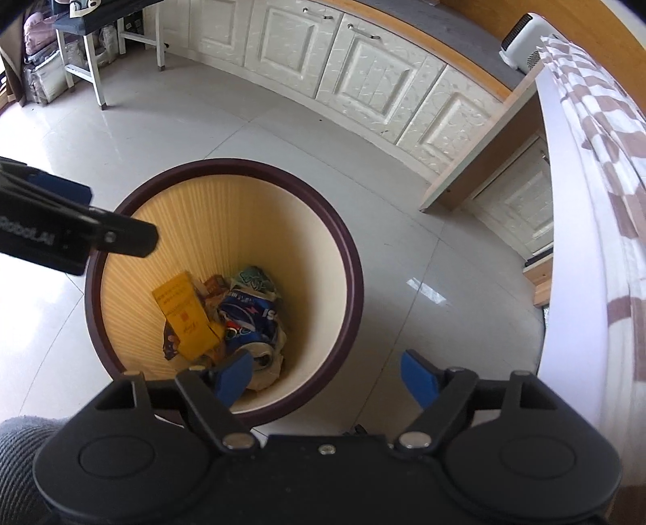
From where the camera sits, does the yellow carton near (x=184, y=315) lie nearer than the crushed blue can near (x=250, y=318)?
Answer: yep
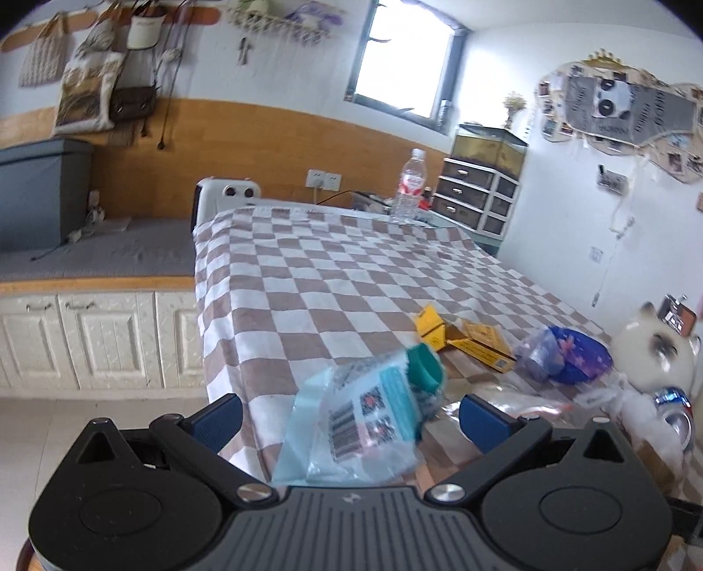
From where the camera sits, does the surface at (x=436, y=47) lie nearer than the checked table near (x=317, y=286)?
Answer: nope
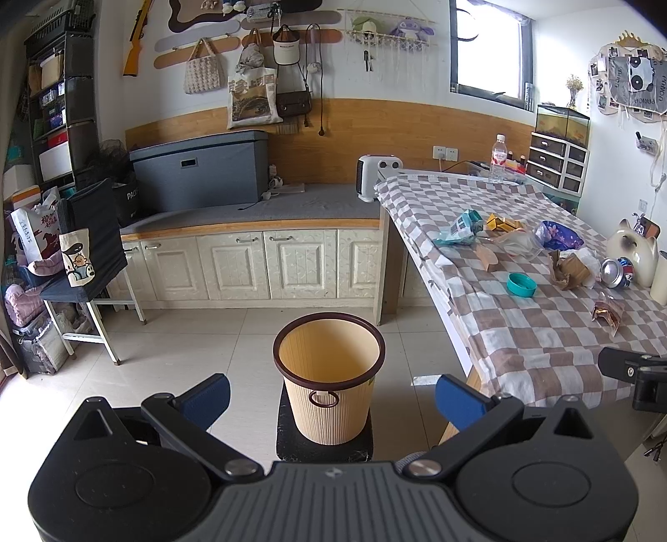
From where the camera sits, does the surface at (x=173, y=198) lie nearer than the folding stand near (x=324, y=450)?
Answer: nope
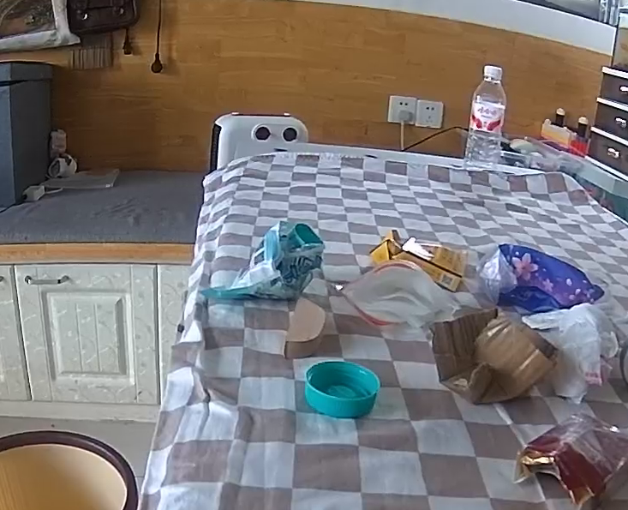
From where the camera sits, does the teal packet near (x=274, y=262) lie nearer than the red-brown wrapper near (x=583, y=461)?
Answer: nope
